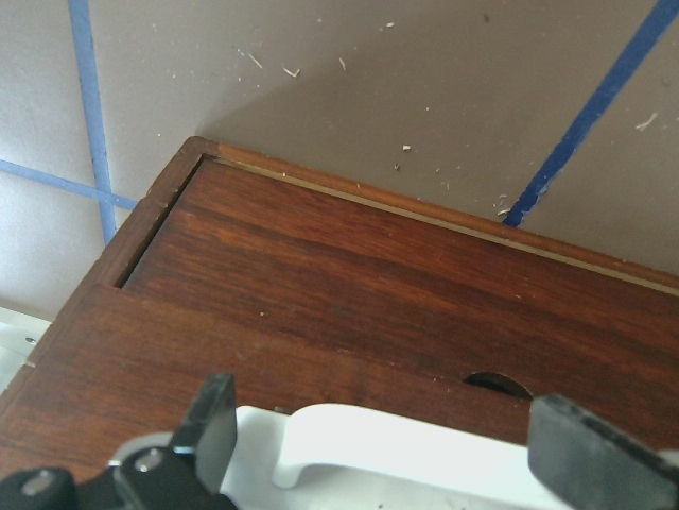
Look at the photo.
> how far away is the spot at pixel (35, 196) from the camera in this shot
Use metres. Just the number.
0.326
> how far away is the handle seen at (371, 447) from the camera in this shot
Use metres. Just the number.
0.170
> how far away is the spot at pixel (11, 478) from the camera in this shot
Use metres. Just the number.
0.094
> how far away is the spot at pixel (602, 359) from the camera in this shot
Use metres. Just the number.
0.231
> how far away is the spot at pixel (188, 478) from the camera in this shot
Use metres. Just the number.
0.089
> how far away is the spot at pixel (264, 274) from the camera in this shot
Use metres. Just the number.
0.212
